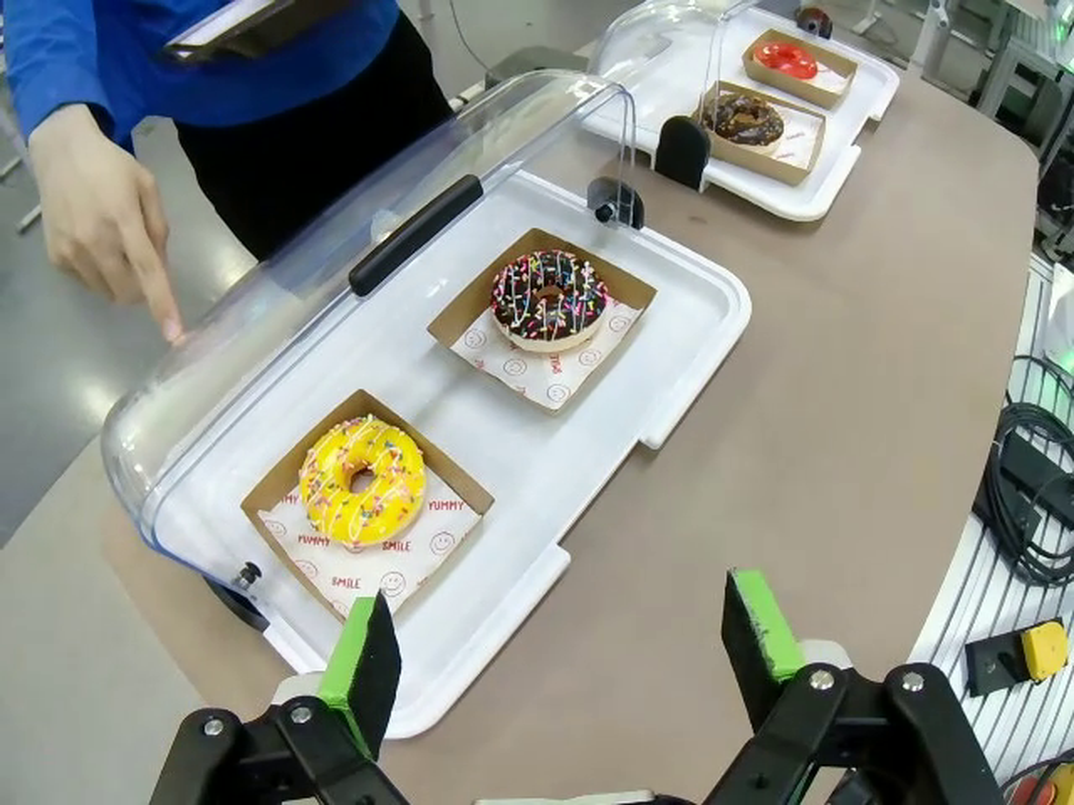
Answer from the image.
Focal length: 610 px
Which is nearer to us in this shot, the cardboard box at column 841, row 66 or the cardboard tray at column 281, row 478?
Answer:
the cardboard tray
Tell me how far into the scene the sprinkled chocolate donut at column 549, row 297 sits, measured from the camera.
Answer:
47.5cm
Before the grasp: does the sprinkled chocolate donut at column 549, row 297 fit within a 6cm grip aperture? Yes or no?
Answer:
no
